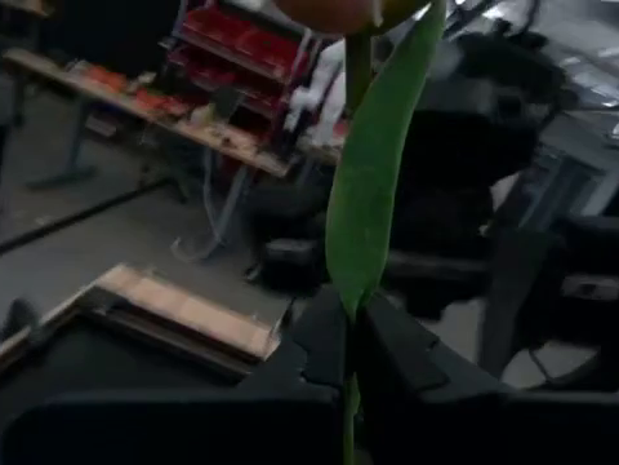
**Estimate the distance from the camera to the spot at 111,212. Report lengths in m. Answer in a sentence.**
I'd estimate 2.99 m.

**Find the depth of the spot at 271,384. Report lengths in m. Tell me briefly.**
Roughly 0.06 m from the viewpoint.

**What's the depth to the spot at 562,251? Report lengths in m. Tell me briefly.**
About 0.18 m from the camera.

